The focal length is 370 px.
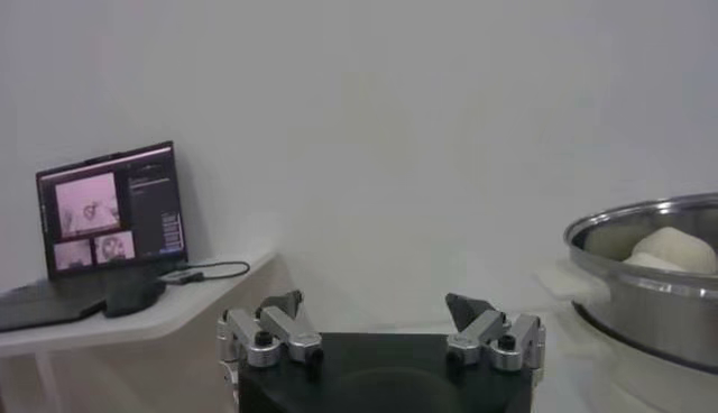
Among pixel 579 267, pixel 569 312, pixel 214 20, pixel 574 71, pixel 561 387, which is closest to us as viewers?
pixel 579 267

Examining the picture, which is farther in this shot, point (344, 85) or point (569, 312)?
point (344, 85)

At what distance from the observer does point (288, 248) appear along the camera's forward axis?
0.759m

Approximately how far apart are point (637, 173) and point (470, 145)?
0.289 m

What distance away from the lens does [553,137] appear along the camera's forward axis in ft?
2.142

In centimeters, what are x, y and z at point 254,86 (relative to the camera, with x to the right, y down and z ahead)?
(-21.2, -24.0, 73.0)

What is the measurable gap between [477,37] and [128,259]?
0.812m

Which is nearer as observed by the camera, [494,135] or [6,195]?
[494,135]

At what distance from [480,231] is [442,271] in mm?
104

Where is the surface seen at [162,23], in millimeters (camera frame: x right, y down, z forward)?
(-405, -376, 744)

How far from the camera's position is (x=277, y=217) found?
0.754m

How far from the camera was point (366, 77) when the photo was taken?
693mm

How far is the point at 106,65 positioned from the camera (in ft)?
2.546

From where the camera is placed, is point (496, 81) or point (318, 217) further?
point (318, 217)

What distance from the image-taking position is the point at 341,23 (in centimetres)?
68.7

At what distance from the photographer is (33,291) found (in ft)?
2.426

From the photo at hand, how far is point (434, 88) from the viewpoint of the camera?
675 mm

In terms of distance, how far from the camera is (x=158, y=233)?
2.463ft

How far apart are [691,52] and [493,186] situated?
0.373m

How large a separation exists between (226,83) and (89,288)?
453 mm

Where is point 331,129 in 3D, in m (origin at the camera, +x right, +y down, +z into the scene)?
(-0.057, -0.151, 0.715)

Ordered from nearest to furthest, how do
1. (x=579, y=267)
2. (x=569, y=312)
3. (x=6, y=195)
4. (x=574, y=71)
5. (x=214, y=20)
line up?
(x=579, y=267)
(x=569, y=312)
(x=574, y=71)
(x=214, y=20)
(x=6, y=195)

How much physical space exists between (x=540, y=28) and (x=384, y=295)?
0.562 m
